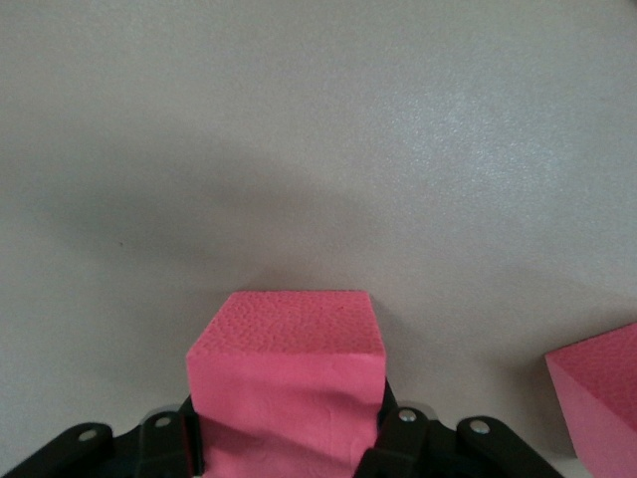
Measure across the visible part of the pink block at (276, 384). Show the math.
Physical size ≈ 5.9 cm
Opposite edges: (190, 384), (383, 384)
Apparent size = 383 - 190 = 193 px
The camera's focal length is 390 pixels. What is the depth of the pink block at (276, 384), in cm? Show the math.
Distance from the camera = focal length × physical size / apparent size = 390 × 5.9 / 193 = 11.9 cm
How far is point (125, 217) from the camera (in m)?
0.164
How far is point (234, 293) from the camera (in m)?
0.167
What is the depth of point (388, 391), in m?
0.130
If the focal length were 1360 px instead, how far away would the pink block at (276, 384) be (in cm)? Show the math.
Distance from the camera = focal length × physical size / apparent size = 1360 × 5.9 / 193 = 41.6 cm
